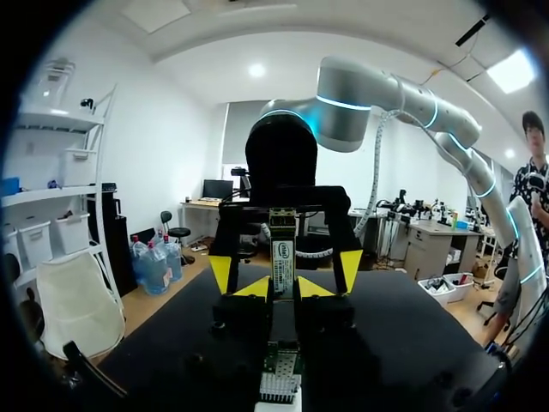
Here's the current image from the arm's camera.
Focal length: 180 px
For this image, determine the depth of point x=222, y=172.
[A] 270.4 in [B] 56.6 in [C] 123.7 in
[C] 123.7 in
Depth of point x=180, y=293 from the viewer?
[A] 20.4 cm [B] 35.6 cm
[B] 35.6 cm
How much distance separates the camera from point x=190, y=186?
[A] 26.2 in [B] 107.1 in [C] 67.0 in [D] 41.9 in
[B] 107.1 in
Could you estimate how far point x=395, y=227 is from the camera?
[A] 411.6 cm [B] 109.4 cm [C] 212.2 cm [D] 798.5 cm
[C] 212.2 cm
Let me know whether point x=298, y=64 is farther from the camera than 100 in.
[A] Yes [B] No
[B] No
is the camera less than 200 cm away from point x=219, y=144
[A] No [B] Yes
[A] No
